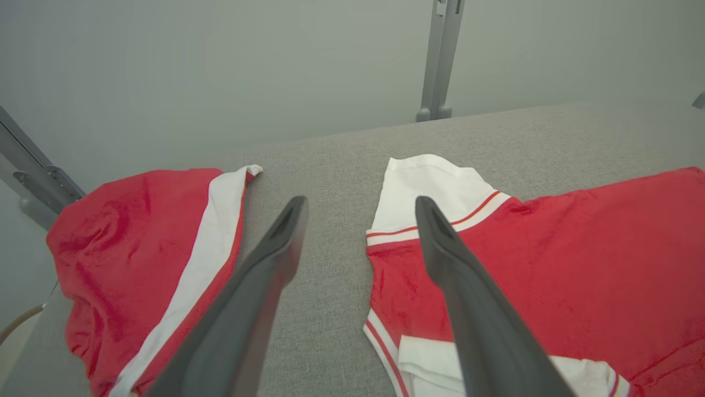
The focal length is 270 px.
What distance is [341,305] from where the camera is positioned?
22.7cm

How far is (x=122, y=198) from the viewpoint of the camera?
284 millimetres

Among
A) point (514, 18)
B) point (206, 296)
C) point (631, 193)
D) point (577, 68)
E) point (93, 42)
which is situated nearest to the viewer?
point (206, 296)

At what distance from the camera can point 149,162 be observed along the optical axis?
2.284 feet

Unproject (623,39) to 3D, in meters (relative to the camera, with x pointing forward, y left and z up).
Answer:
(0.715, -0.770, 0.428)

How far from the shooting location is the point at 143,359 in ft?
0.555

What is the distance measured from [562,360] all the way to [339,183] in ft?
0.848

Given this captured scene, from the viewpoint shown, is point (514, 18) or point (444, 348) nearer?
point (444, 348)

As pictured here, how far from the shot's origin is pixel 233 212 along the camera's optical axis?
0.906 feet

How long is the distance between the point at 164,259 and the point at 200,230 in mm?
39

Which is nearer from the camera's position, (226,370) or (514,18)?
(226,370)

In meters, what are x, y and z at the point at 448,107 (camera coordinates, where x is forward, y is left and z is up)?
(0.765, -0.275, 0.235)

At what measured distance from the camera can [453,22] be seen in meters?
0.618

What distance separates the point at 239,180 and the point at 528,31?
0.779m

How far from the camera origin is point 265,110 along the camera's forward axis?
0.667 m

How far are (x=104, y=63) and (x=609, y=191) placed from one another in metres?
0.885

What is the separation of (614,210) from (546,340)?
185mm

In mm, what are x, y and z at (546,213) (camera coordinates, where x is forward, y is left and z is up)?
(278, -204, -25)

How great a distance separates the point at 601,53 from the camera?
73.3 cm

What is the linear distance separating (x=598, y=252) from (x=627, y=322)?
65 millimetres

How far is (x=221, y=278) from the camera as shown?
8.86 inches

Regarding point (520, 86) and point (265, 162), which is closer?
point (265, 162)

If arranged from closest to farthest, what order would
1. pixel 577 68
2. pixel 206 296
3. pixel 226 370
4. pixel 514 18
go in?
1. pixel 226 370
2. pixel 206 296
3. pixel 514 18
4. pixel 577 68
